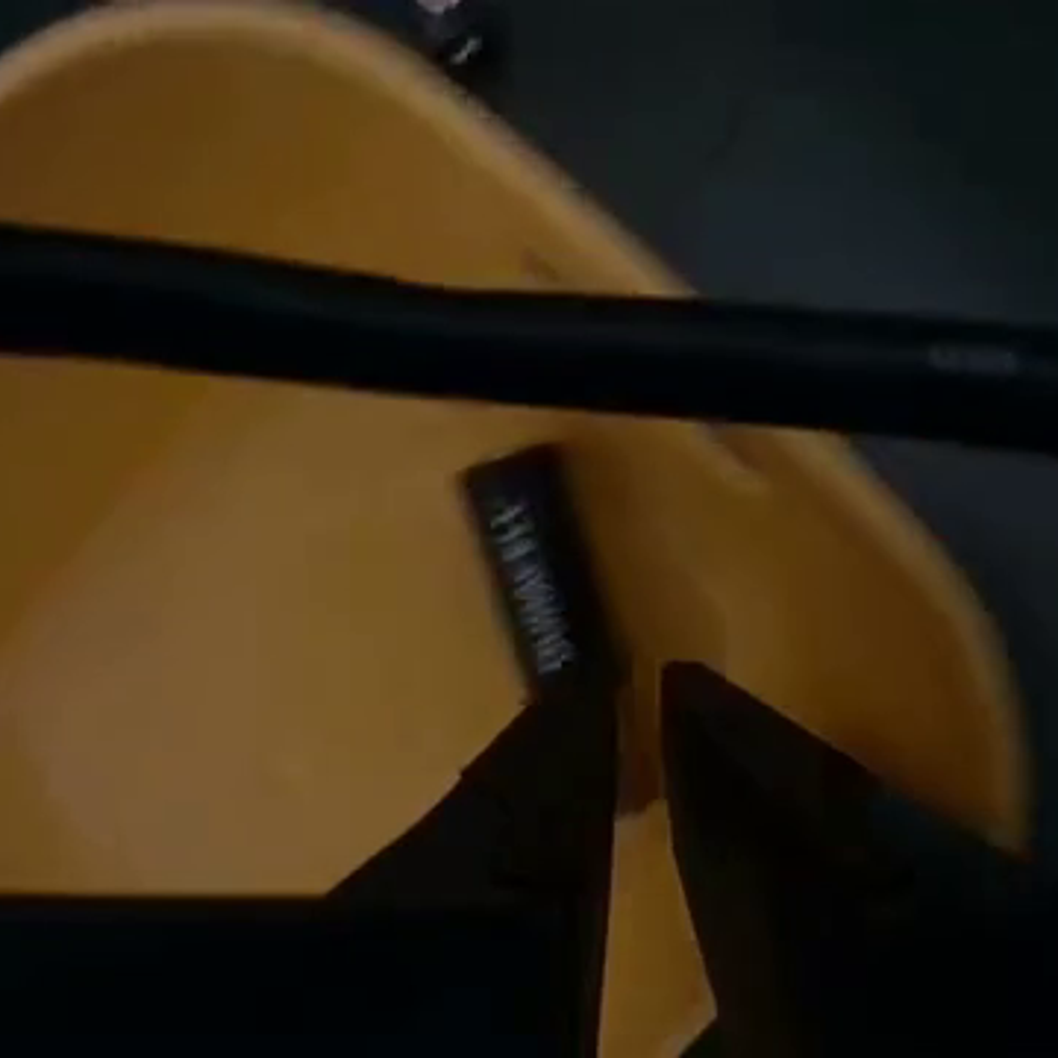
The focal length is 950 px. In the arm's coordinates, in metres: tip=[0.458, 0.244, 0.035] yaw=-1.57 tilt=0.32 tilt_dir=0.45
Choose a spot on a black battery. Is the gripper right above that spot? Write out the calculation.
Black battery: pixel (539, 574)
Going straight down, the gripper lands at: (641, 663)
Offset right in the picture ≈ -0.011 m
Offset up in the picture ≈ 0.014 m
Picture right, in the arm's axes = (cos(yaw), sin(yaw)) = (cos(-1.57), sin(-1.57)) = (0.001, -1.000)
Picture up, in the arm's axes = (-sin(yaw), cos(yaw)) = (1.000, 0.001)
Move = offset right × picture right + offset up × picture up = -0.011 × (0.001, -1.000) + 0.014 × (1.000, 0.001) = (0.014, 0.011) m
Target = tip + move = (0.458, 0.244) + (0.014, 0.011) = (0.472, 0.255) m
Length of the move = √(0.014² + 0.011²) = 0.018 m
Lined up (within 0.02 m)? 0.018 < 0.02, so yes
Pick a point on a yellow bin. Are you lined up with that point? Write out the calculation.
Yellow bin: pixel (39, 589)
Going straight down, the gripper lands at: (641, 663)
Offset right in the picture ≈ -0.078 m
Offset up in the picture ≈ 0.012 m
Picture right, in the arm's axes = (cos(yaw), sin(yaw)) = (cos(-1.57), sin(-1.57)) = (0.001, -1.000)
Picture up, in the arm's axes = (-sin(yaw), cos(yaw)) = (1.000, 0.001)
Move = offset right × picture right + offset up × picture up = -0.078 × (0.001, -1.000) + 0.012 × (1.000, 0.001) = (0.012, 0.078) m
Target = tip + move = (0.458, 0.244) + (0.012, 0.078) = (0.470, 0.322) m
Length of the move = √(0.012² + 0.078²) = 0.079 m
Lined up (within 0.02 m)? 0.079 ≥ 0.02, so no
